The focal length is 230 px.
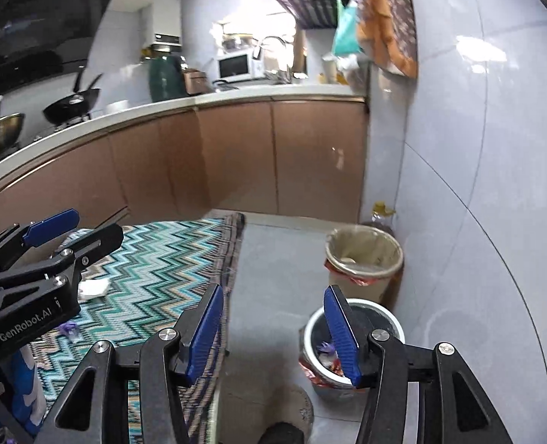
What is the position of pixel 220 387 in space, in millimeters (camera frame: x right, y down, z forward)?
(-68, 209, 238)

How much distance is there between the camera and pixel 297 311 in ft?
2.850

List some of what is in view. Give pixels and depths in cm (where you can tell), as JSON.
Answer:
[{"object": "crumpled white tissue", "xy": [94, 286], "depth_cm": 34.9}, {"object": "zigzag rug", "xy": [162, 262], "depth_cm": 44.2}, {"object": "small purple wrapper", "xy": [69, 327]}, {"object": "tan bin", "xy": [367, 262]}, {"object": "white-rimmed bin", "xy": [376, 318]}]

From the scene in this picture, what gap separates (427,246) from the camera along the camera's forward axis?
19.22 inches

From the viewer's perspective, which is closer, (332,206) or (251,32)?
(332,206)

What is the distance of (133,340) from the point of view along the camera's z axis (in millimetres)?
278

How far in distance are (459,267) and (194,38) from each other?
2159 mm

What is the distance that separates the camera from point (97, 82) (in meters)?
0.943

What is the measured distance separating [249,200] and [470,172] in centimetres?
118.1

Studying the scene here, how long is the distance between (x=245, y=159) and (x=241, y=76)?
747mm

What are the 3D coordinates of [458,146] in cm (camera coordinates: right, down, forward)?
(35.4, -14.8, 33.0)

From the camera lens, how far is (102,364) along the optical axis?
0.173 ft

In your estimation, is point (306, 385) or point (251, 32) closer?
point (306, 385)

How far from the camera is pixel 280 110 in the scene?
41.27 inches

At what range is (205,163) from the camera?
4.367ft

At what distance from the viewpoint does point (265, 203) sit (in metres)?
1.350

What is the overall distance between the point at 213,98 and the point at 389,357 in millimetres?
1308

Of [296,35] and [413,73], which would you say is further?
[296,35]
